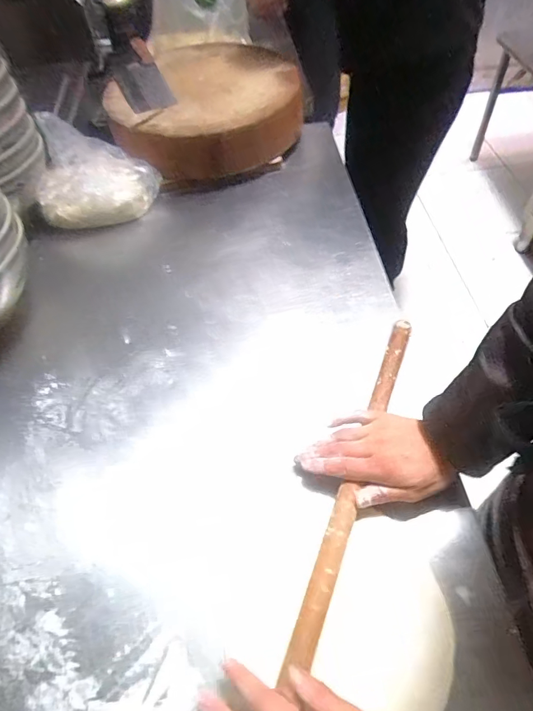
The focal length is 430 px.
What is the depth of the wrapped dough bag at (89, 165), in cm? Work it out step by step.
Endpoints: (39, 179), (162, 178)
Real size ≈ 23.2 cm
Size in the image = sqrt((162 - 39)^2 + (179 - 178)^2) = 123 px
Depth = focal length * real size / size in the image = 430 * 23.2 / 123 = 81.1 cm
